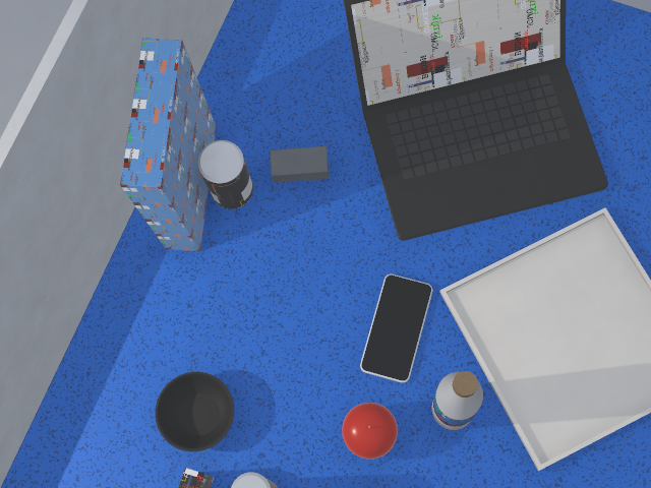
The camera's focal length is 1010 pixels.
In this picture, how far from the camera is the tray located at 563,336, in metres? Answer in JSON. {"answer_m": 1.46}
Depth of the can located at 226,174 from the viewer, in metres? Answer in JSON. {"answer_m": 1.43}
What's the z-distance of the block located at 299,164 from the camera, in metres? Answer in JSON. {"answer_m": 1.52}
